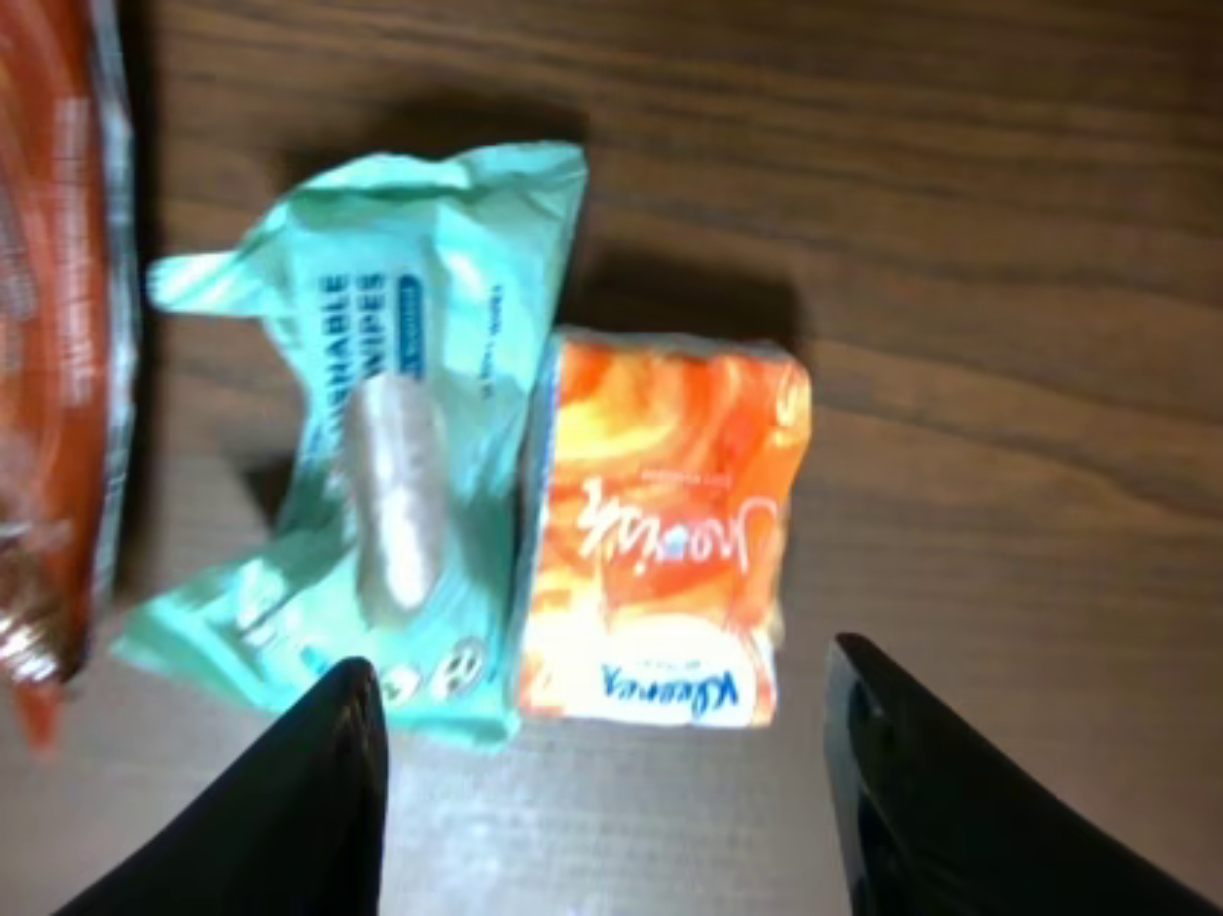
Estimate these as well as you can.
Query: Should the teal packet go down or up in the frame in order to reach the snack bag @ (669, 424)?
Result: down
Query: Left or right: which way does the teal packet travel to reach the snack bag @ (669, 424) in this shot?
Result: right
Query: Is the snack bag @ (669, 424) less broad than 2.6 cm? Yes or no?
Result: No.
